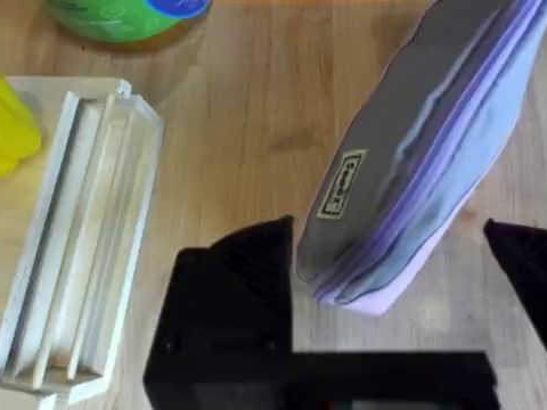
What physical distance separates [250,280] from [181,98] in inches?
8.65

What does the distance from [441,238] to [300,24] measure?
0.188 meters

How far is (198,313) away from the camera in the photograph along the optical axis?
0.379ft

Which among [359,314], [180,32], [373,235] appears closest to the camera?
[373,235]

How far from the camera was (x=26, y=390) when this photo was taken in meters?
0.217

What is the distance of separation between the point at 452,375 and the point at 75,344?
0.235 m

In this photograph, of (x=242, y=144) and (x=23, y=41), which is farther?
(x=23, y=41)

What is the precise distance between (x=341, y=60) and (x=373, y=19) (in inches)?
1.61

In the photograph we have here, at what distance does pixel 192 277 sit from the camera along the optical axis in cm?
13.1

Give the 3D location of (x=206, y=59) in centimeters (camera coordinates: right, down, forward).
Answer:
(-5.0, -10.9, 31.7)

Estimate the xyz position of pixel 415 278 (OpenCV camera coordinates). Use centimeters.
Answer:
(9.0, 4.7, 25.8)

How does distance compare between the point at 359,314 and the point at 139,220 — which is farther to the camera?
the point at 139,220

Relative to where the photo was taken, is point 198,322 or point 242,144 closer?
point 198,322

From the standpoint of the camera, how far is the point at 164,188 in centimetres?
29.7

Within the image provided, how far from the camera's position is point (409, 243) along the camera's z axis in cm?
19.2

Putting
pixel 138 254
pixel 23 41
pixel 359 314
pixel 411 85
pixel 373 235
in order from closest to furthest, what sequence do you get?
pixel 373 235 → pixel 411 85 → pixel 359 314 → pixel 138 254 → pixel 23 41

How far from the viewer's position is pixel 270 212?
0.282 metres

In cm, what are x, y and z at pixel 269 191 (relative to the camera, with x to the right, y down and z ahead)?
(-0.3, -0.9, 28.5)

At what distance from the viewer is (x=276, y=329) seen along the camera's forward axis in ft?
0.353

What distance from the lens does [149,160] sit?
11.64 inches

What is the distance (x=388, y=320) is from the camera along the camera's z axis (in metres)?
0.255

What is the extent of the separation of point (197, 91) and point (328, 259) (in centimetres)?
17.1

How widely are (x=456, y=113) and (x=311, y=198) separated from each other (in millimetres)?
123
